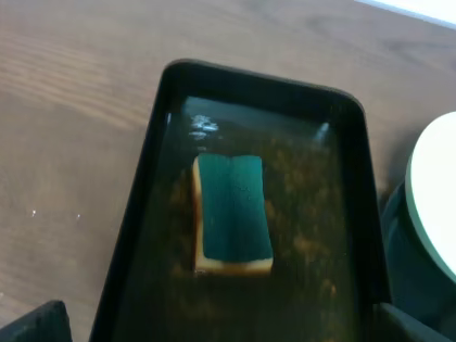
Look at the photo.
Which way, up or down in the wrist camera picture, should the jaws move so they point straight at the rectangular tray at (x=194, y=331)? Answer: Down
How far ahead of your fingertips is the sponge, counting only the way the gripper faces? Answer: 5.6 inches
How deep is the rectangular tray relative to the fingertips, in the gripper's pointing direction? Answer: 4.2 inches
quick check: the rectangular tray left or right of the tool tip Answer: Left
Sideways adjustment for the sponge? Answer: Right 0.5 inches
